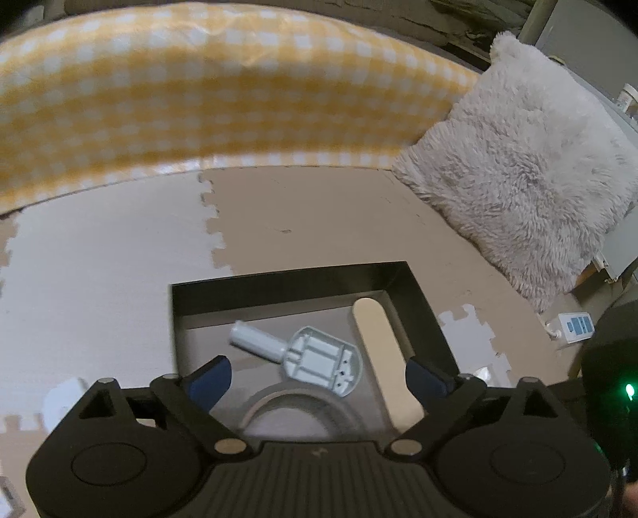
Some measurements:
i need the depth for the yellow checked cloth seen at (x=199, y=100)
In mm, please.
267
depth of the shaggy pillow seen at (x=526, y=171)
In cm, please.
32.0
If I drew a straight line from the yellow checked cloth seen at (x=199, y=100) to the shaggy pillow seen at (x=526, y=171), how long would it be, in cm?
43.6
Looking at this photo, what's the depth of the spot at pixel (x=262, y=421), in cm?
21.8
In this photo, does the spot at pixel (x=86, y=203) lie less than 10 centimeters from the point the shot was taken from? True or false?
False.
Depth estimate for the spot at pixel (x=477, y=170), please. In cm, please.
37.1
